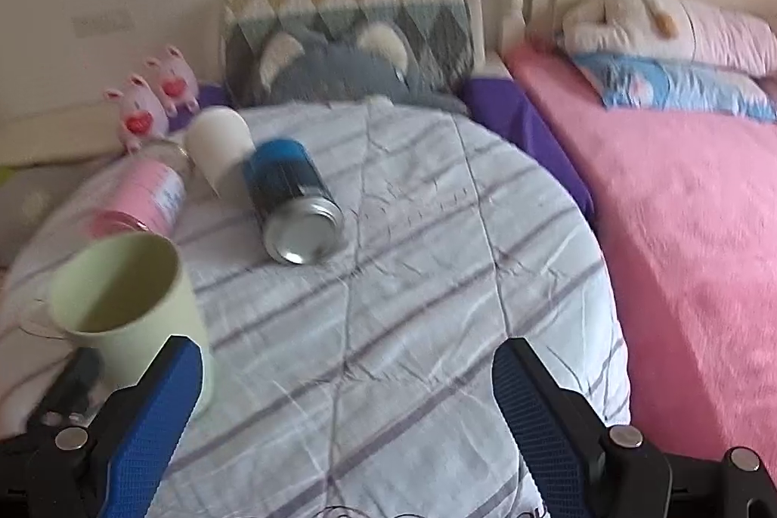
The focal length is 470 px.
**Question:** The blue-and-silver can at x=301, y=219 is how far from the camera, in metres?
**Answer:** 0.348 metres

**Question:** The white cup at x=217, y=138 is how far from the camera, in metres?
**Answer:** 0.450 metres

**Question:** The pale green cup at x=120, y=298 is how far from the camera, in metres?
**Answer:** 0.249 metres

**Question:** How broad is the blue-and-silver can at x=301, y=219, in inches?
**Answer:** 2.3 inches

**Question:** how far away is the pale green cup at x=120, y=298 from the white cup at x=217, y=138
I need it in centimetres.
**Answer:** 23.9 centimetres

